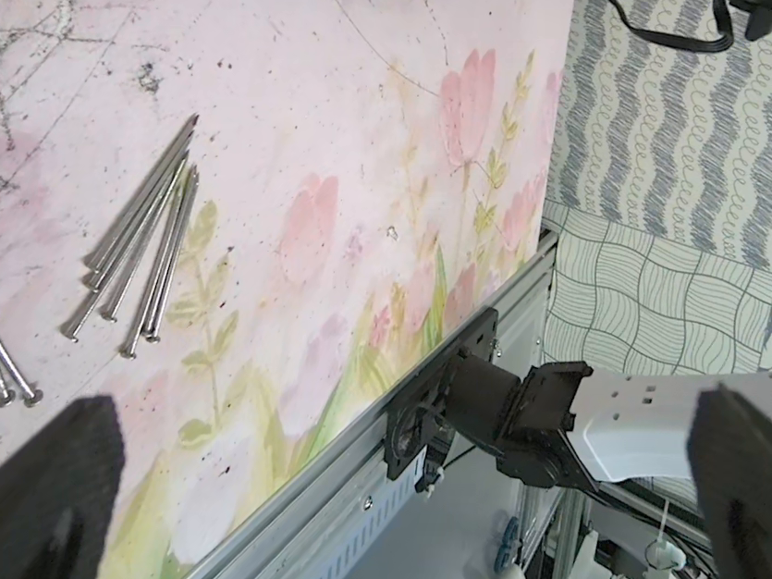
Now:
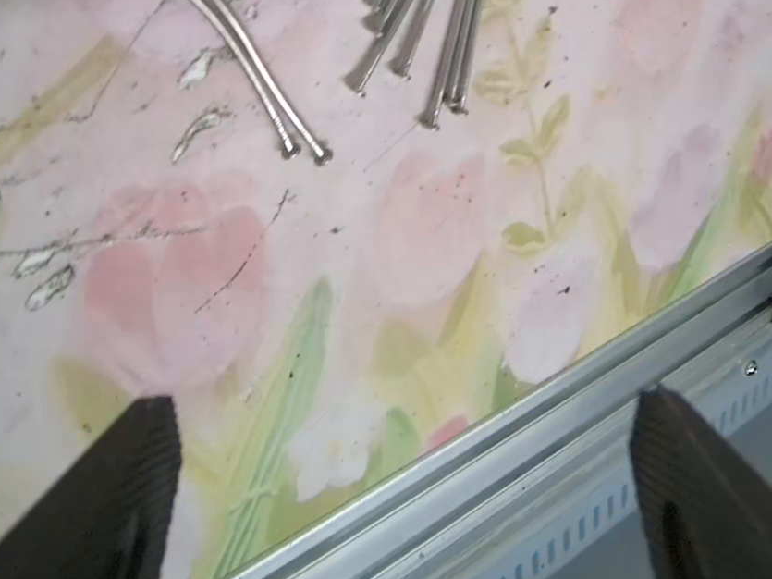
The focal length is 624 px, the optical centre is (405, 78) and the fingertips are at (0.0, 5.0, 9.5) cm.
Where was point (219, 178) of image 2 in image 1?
out of view
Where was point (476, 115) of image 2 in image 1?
[166, 338]
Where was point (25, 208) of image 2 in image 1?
out of view
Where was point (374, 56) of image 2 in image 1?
[88, 306]
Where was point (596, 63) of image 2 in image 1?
[260, 282]
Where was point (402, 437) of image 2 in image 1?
out of view
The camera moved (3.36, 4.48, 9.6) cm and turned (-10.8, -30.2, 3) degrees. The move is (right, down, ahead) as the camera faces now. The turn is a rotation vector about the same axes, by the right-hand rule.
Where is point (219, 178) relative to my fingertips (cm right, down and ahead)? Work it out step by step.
In image 1: out of view, so can't triangulate
Depth ≈ 19.4 cm
Right of the camera ≈ -5.8 cm
Down from the camera ≈ 2.9 cm
From the fingertips = (right, down, depth) - fingertips = (-5.8, 2.9, 19.4) - (0.0, 5.0, 9.5) = (-5.8, -2.1, 9.9) cm
Between the fingers? no
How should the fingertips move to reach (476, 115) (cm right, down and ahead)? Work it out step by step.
In image 1: (166, 338)
Lens distortion: small, but non-square pixels can throw off triangulation
Depth ≈ 23.8 cm
Right of the camera = (x - centre x) × depth / focal length = (476 - 405) × 23.8 / 624 = 2.7 cm
Down from the camera = (y - centre y) × depth / focal length = (115 - 78) × 23.8 / 624 = 1.4 cm
From the fingertips = (right, down, depth) - fingertips = (2.7, 1.4, 23.8) - (0.0, 5.0, 9.5) = (2.7, -3.6, 14.3) cm
Between the fingers? no
